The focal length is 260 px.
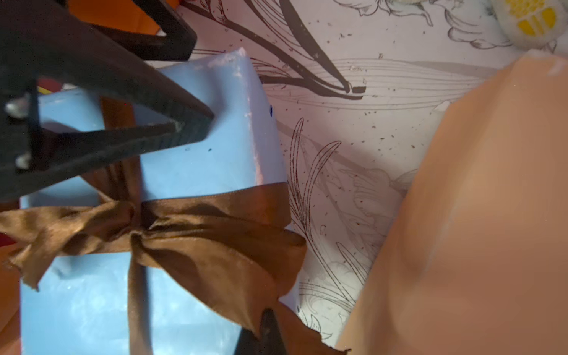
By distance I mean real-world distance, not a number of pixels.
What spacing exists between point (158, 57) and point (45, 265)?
107mm

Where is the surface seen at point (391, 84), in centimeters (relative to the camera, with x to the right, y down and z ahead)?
(7.3, -6.0, 18.6)

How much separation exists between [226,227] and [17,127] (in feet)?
0.23

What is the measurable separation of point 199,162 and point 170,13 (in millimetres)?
73

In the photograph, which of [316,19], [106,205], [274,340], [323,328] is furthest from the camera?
[316,19]

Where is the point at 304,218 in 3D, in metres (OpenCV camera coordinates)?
(0.013, 0.026, 0.183)

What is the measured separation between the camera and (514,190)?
0.373 feet

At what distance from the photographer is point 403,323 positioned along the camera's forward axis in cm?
11.4

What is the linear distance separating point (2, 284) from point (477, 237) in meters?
0.26

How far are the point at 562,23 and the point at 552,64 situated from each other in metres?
0.09

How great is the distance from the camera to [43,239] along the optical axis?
0.09 m

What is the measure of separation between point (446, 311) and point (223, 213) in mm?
98

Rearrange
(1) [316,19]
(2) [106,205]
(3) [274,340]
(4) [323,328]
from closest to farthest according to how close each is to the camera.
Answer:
(3) [274,340] < (2) [106,205] < (4) [323,328] < (1) [316,19]

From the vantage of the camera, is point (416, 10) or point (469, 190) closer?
point (469, 190)

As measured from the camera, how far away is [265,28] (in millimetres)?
200

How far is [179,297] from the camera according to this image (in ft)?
0.34

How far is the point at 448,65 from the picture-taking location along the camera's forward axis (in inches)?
7.24

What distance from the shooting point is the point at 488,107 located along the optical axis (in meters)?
0.12

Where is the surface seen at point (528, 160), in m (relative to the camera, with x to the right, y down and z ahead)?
(0.097, -0.006, 0.114)

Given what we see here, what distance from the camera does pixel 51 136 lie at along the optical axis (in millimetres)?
82

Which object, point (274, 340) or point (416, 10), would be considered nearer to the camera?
point (274, 340)

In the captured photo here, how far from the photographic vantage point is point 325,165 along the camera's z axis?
0.609 ft

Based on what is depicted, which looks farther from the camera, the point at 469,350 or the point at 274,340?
the point at 469,350
